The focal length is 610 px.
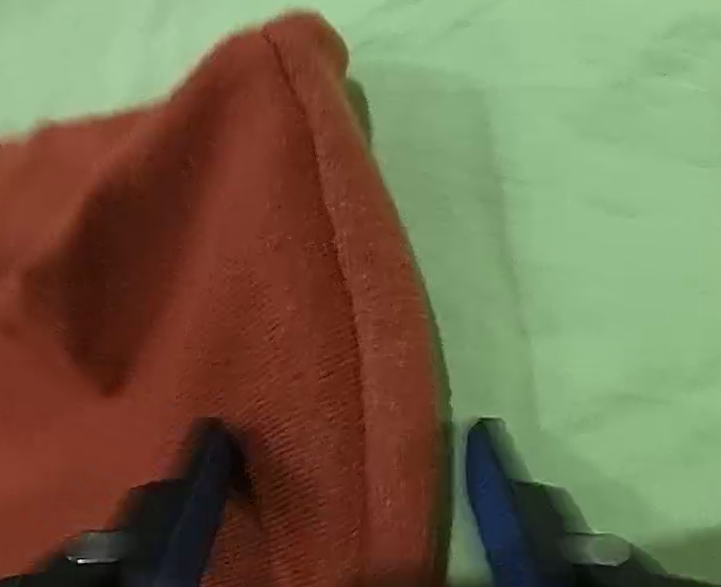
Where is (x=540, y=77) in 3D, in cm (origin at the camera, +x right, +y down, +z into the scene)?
(4.4, -5.2, 13.7)

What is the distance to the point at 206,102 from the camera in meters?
0.128

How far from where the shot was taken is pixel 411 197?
145 mm

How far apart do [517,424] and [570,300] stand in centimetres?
2.8

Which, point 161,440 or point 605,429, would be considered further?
point 161,440

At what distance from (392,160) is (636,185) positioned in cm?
6.0

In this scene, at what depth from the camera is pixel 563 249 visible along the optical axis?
0.125 m

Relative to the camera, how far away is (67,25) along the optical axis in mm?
217

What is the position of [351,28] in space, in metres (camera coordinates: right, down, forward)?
(-0.003, -0.077, 0.167)

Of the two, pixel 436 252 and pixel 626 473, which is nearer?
pixel 626 473

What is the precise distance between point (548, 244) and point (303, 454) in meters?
0.067

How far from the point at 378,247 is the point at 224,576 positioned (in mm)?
76

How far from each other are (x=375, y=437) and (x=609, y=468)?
4.6 centimetres

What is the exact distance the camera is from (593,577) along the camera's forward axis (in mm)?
73

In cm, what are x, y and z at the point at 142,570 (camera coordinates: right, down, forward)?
(-3.0, 3.8, 7.4)

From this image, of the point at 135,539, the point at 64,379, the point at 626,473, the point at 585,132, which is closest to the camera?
the point at 135,539

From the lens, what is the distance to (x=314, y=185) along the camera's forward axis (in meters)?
0.118

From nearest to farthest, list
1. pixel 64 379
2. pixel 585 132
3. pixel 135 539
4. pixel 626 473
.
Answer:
pixel 135 539 < pixel 626 473 < pixel 585 132 < pixel 64 379

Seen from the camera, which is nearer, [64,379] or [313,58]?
[313,58]

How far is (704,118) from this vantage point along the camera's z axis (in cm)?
11.8

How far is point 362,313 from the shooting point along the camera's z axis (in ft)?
0.365

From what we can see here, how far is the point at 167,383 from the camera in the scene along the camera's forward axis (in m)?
0.134

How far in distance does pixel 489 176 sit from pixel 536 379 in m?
0.048
